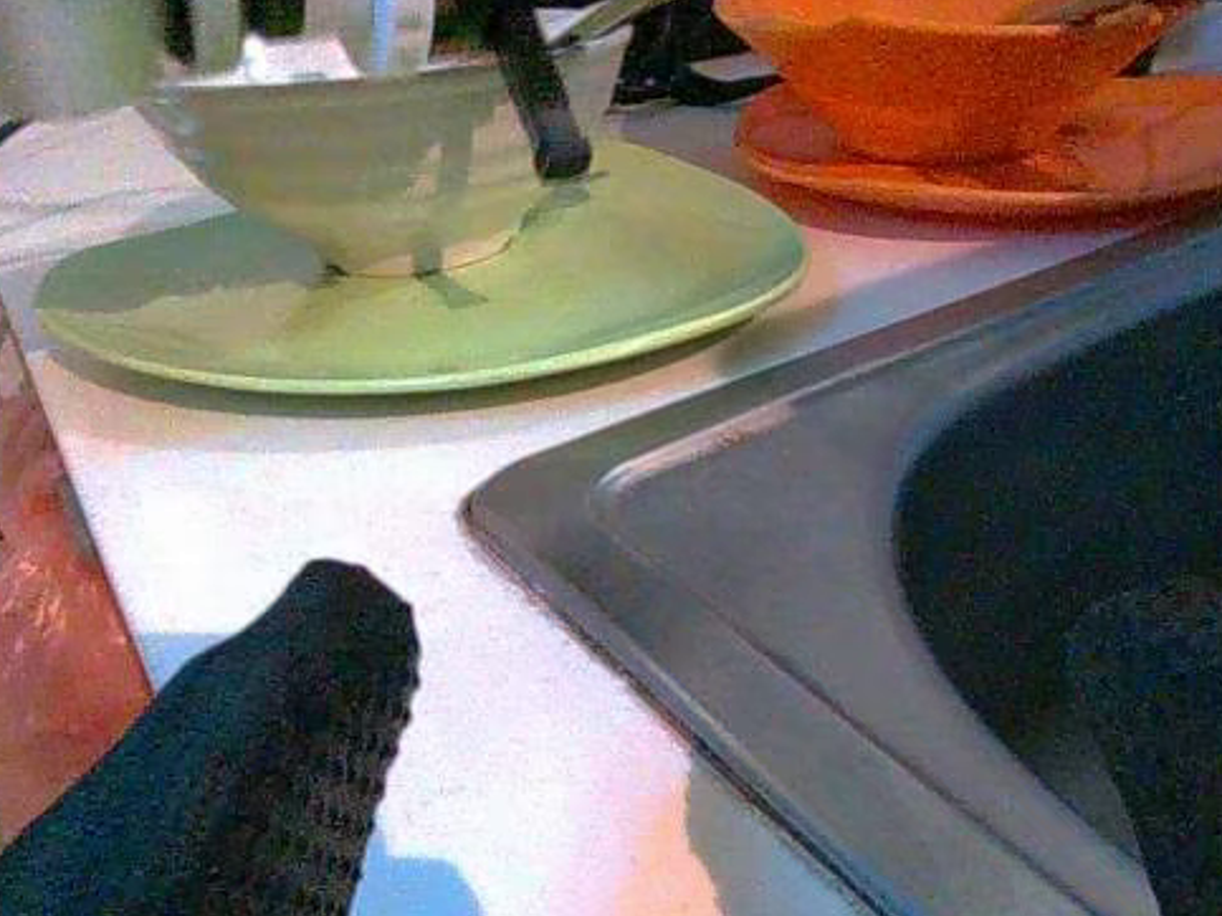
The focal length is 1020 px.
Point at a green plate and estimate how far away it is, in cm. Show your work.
Position in the image: (654, 254)
Edge pixels: (87, 353), (787, 218)
Size in the image = sqrt((787 - 87)**2 + (353 - 218)**2) = 713 px
Actual size ~ 21.3 cm
Depth = focal length * actual size / size in the image = 1020 * 21.3 / 713 = 30.5 cm
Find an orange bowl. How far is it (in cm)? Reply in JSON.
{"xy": [912, 59], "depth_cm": 34.7}
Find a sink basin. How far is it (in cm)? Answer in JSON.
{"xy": [838, 552], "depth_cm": 20.1}
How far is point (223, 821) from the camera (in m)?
0.065
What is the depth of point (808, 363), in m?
0.267
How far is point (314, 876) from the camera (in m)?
0.076
